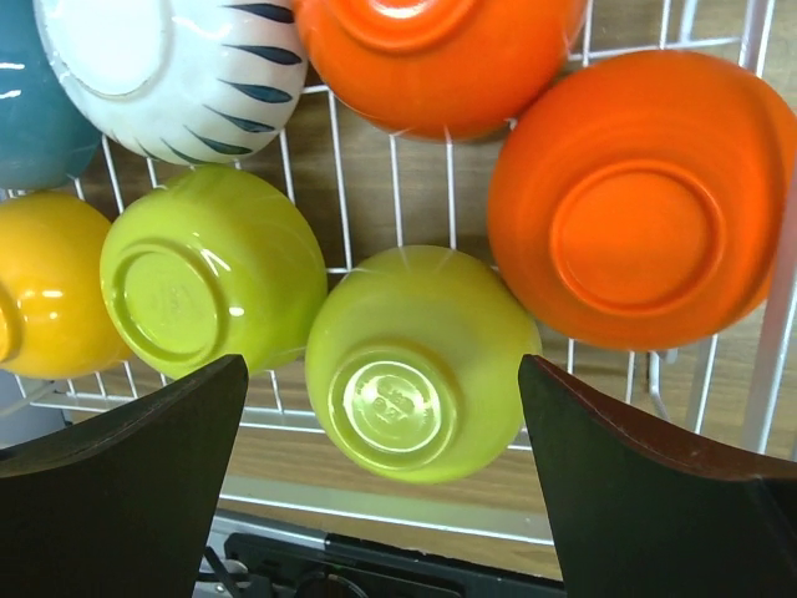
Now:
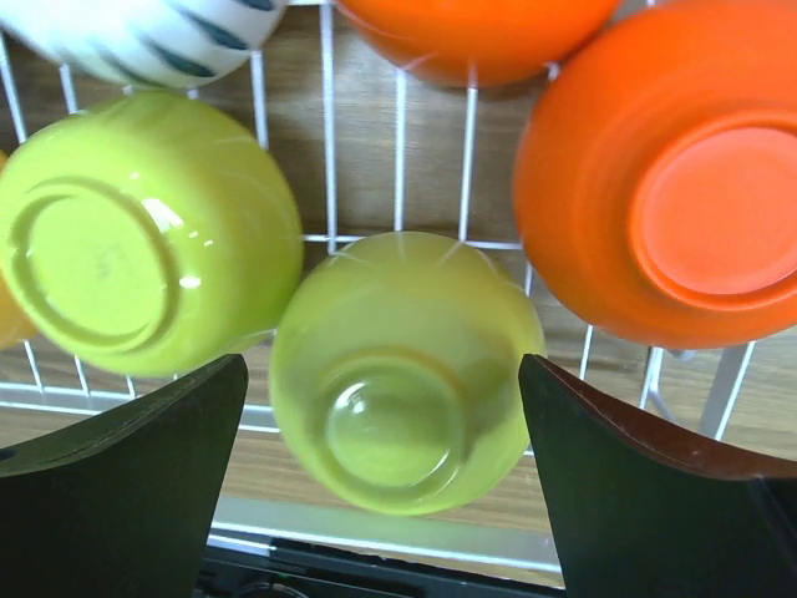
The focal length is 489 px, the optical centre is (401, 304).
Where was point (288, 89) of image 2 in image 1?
[316, 150]
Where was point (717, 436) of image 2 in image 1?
[702, 434]
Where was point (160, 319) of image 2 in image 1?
[215, 340]
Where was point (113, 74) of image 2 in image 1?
[179, 159]
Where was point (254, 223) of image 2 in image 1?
[285, 262]
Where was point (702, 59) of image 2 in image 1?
[602, 118]
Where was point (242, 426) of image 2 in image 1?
[291, 428]
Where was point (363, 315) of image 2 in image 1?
[363, 331]
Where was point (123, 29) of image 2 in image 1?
[180, 130]
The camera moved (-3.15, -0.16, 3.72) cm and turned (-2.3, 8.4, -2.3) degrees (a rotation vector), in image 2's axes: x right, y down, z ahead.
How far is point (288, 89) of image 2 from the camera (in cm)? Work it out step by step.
Match in image 1: (316, 150)
Lens distortion: small
Without the rotation = (316, 150) rotated by (2.3, -8.4, 2.3) degrees = (245, 117)
Shift in x = 245 - 288 = -43 px
Pixels from centre = 245 - 401 = -156 px
Depth = (focal length * move right - pixels from centre * move ahead) / shift = (489 * (-3.15) - (-156) * 3.72) / (-43) = (-1540.35 - (-580.32)) / (-43) = -960.03 / (-43) = 22.3 cm
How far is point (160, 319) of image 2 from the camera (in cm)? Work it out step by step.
Match in image 1: (215, 340)
Lens distortion: small
Without the rotation = (215, 340) rotated by (2.3, -8.4, 2.3) degrees = (127, 313)
Shift in x = 127 - 160 = -33 px
Pixels from centre = 127 - 401 = -274 px
Depth = (focal length * move right - pixels from centre * move ahead) / shift = (489 * (-3.15) - (-274) * 3.72) / (-33) = (-1540.35 - (-1019.28)) / (-33) = -521.07 / (-33) = 15.8 cm
